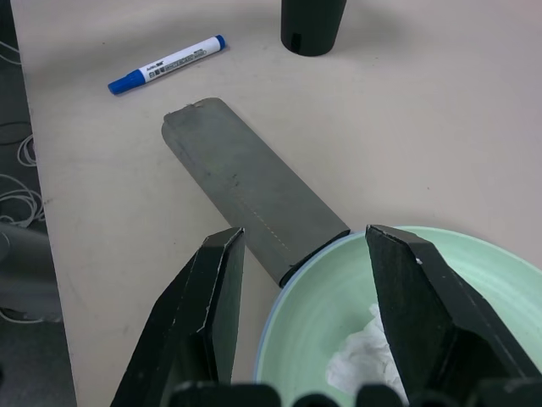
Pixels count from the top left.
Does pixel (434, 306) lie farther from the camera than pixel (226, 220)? no
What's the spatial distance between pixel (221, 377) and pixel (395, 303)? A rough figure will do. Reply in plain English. Straight line: 0.04m.
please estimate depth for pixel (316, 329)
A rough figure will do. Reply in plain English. It's 0.14m away.
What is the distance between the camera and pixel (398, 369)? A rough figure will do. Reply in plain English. Looks like 0.08m.
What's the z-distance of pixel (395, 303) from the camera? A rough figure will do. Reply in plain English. The depth is 0.08m.
